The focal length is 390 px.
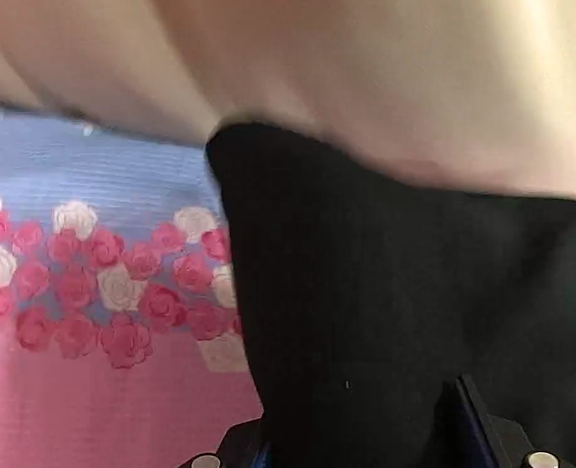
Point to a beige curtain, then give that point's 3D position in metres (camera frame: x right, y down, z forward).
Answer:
(435, 25), at (0.088, -0.143, 0.222)

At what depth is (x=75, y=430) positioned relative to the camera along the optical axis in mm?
192

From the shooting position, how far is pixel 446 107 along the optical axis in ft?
0.938

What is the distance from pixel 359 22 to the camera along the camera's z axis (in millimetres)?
237

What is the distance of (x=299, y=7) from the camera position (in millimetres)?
232

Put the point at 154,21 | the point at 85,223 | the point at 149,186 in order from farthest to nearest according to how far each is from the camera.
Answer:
the point at 149,186, the point at 85,223, the point at 154,21

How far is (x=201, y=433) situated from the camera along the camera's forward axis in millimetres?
221

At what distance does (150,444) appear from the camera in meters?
0.205

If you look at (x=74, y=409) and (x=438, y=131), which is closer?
(x=74, y=409)

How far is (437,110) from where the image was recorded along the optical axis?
0.291 metres

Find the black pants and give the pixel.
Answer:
(435, 322)

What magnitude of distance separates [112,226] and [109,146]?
91mm

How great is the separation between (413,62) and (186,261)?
22.4cm

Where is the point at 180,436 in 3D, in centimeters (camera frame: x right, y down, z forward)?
(-7.3, 12.1, 21.5)

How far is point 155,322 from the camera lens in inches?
10.13

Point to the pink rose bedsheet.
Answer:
[25, 422]

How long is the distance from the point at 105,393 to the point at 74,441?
38 millimetres

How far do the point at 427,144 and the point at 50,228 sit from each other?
1.046 ft

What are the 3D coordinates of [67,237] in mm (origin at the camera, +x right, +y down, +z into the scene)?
(-172, -4, 268)

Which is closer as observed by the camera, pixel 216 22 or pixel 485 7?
pixel 485 7
